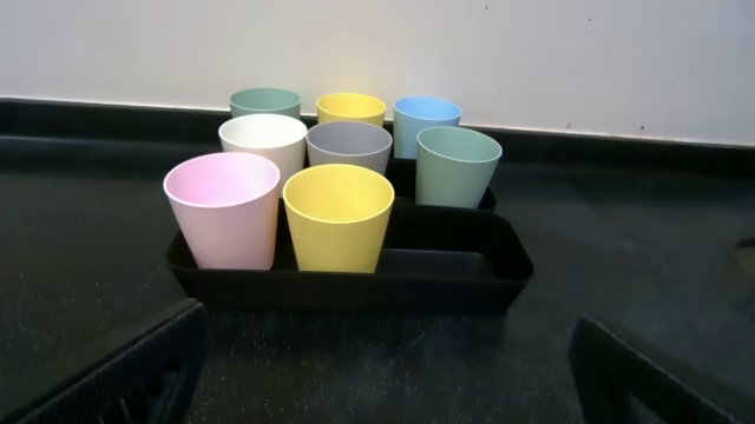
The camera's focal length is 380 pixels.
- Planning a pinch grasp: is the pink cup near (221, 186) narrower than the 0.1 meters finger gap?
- yes
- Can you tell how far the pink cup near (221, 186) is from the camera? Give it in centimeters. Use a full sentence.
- Looking through the camera, the pink cup near (221, 186) is about 29.5 centimeters away.
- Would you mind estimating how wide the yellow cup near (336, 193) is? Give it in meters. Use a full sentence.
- The breadth of the yellow cup near (336, 193) is about 0.068 meters.
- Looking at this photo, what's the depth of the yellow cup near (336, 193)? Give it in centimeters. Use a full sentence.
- Measured from the camera, the yellow cup near (336, 193) is 30.9 centimeters away.
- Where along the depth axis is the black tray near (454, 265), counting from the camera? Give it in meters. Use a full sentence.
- The black tray near (454, 265) sits 0.349 meters from the camera.
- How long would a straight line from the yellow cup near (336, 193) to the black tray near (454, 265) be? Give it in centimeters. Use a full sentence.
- Taking depth into account, the yellow cup near (336, 193) and the black tray near (454, 265) are 12.8 centimeters apart.
